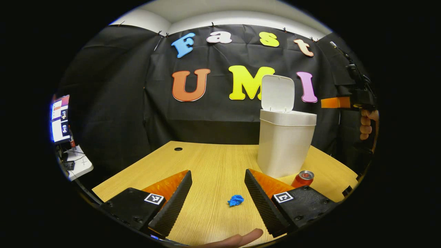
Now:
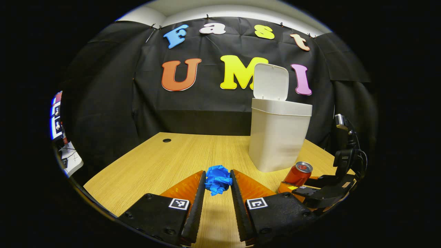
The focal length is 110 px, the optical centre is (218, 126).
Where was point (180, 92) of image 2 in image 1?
[190, 103]
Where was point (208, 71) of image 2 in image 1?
[217, 81]
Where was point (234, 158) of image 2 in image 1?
[243, 166]
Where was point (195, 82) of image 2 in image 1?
[205, 93]
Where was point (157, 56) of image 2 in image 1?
[167, 65]
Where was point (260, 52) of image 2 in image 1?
[266, 62]
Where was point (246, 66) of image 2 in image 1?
[253, 76]
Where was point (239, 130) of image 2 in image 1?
[247, 139]
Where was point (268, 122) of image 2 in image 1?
[276, 132]
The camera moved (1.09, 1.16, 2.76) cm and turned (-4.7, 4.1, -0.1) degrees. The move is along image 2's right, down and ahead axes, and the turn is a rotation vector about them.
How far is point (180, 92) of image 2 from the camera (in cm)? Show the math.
Match in image 1: (190, 103)
Lens distortion: too large to triangulate
Estimated depth ≈ 67.8 cm
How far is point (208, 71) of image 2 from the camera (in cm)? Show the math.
Match in image 1: (217, 81)
Lens distortion: too large to triangulate
Estimated depth ≈ 65.9 cm
